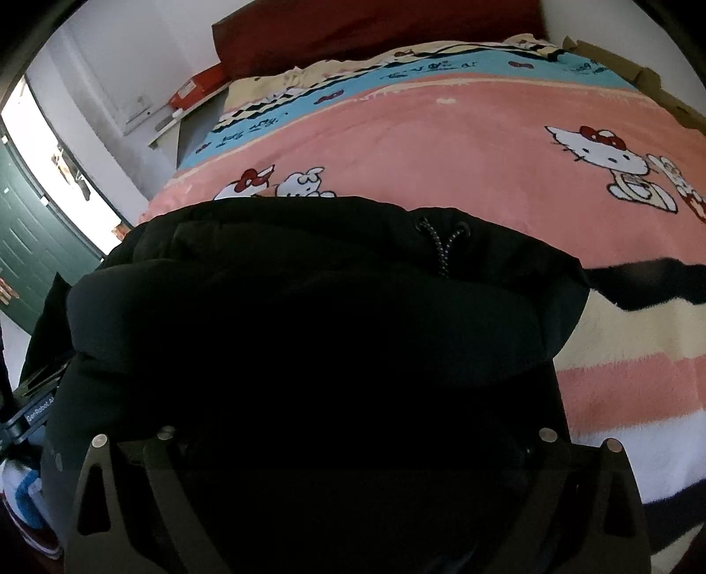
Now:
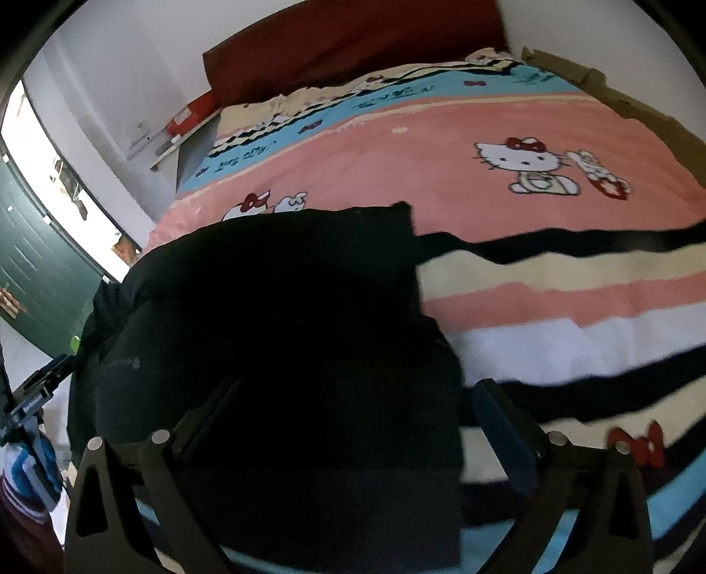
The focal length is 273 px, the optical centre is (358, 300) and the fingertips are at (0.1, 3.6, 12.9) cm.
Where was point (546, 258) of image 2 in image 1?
[677, 311]
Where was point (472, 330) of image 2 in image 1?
[597, 433]
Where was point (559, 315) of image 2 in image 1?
[697, 408]
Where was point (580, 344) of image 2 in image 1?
out of view
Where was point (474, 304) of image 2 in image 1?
[606, 389]
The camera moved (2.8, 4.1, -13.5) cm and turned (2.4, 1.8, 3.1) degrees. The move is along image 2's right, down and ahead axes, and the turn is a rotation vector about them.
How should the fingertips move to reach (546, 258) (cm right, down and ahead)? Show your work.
Same point in image 1: (677, 311)
Lens distortion: too large to triangulate
Depth by eye ≈ 23.3 cm
Right of the camera ≈ 19.6 cm
Down from the camera ≈ -4.4 cm
Offset = (right, down, depth) - fingertips = (19.6, -4.4, 23.3) - (0.1, 3.6, 12.9) = (19.5, -8.0, 10.4) cm
Is that point where the fingertips would close? no
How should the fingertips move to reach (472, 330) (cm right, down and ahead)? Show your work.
Same point in image 1: (597, 433)
Lens distortion: too large to triangulate
Depth by eye ≈ 21.5 cm
Right of the camera ≈ 9.6 cm
Down from the camera ≈ 2.5 cm
Offset = (right, down, depth) - fingertips = (9.6, 2.5, 21.5) - (0.1, 3.6, 12.9) = (9.5, -1.1, 8.6) cm
Is that point where the fingertips would close? no
